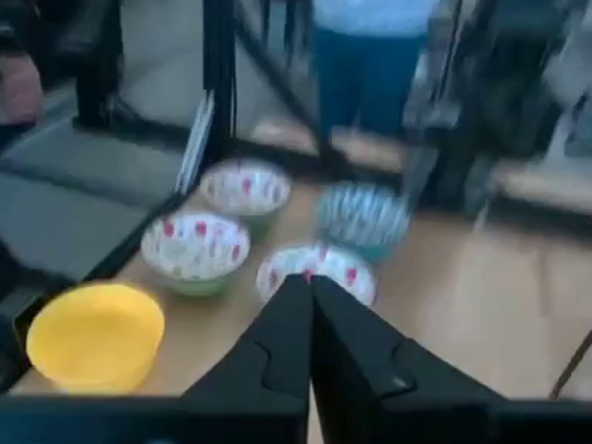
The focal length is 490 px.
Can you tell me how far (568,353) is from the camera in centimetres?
51.0

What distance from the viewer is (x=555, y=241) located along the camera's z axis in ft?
2.206

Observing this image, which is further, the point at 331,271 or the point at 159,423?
the point at 331,271

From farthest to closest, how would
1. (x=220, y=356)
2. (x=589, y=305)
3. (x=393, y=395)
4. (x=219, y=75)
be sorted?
(x=219, y=75) > (x=589, y=305) > (x=220, y=356) > (x=393, y=395)

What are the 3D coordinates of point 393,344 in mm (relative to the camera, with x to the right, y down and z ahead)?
(15, 18, 75)

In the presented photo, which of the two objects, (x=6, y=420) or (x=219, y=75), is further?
(x=219, y=75)

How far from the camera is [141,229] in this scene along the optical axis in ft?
1.988

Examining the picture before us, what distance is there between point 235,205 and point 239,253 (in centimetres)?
10.1

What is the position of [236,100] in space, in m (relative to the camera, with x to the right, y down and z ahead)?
(-0.093, -0.189, 0.769)

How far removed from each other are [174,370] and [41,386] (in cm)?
11.5

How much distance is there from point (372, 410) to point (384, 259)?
1.807 ft

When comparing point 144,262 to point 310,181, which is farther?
point 310,181

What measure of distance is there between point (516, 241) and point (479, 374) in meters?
0.251

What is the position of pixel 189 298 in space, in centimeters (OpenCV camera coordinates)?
(-11.5, 8.2, 52.0)

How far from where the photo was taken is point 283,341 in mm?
74

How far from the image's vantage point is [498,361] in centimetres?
49.2

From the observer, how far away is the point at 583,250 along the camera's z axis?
2.170 feet

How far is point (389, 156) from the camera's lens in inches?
31.79

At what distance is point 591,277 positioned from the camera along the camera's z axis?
0.614 metres

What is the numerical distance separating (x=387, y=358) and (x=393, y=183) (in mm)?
706

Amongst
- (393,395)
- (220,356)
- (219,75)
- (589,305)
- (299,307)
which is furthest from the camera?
(219,75)

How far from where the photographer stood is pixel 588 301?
57.9 centimetres

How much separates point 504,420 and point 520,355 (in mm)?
520
